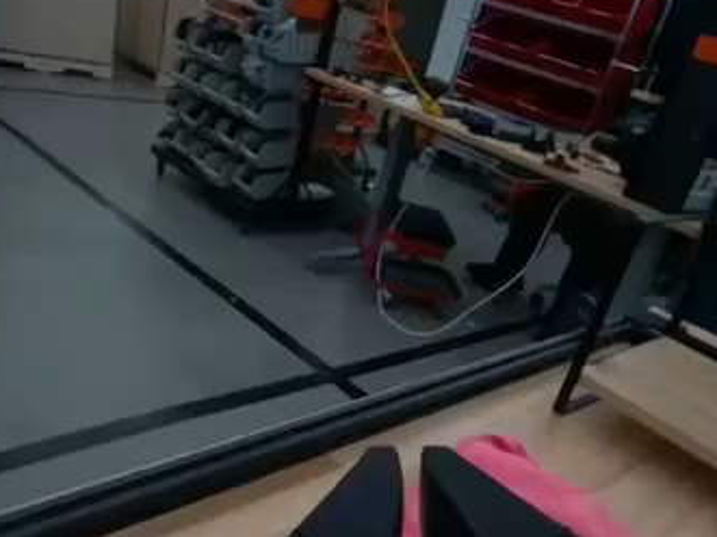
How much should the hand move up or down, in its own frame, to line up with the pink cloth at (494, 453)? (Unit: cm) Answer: down 17.1 cm
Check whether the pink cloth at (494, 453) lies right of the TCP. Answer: yes
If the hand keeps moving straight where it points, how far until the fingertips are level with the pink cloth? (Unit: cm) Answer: 34.4 cm
